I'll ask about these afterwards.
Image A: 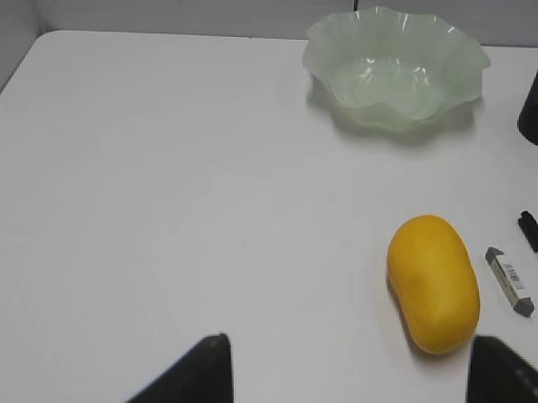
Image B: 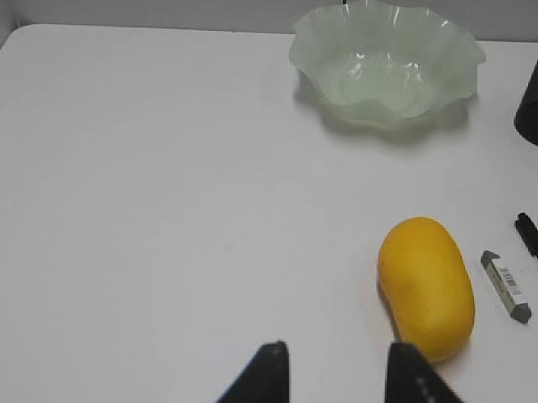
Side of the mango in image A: right.
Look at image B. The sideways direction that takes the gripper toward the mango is right.
